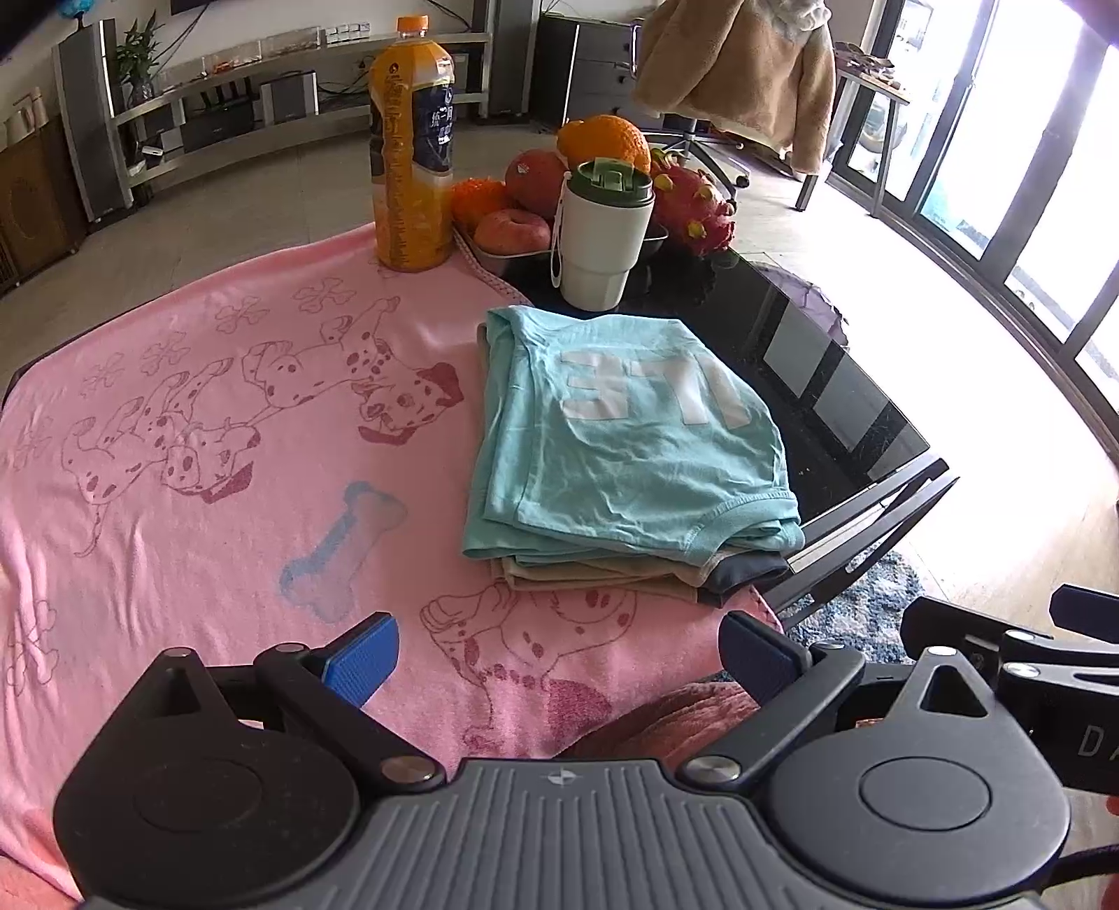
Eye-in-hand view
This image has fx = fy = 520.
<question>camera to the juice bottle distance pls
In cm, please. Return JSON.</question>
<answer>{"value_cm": 42.3}</answer>
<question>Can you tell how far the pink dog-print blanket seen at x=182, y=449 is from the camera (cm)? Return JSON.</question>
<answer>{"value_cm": 37.1}</answer>
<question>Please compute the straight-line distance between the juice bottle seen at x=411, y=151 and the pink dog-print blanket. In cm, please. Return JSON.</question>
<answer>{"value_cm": 35.7}</answer>
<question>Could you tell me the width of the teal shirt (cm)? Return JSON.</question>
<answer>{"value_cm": 23.2}</answer>
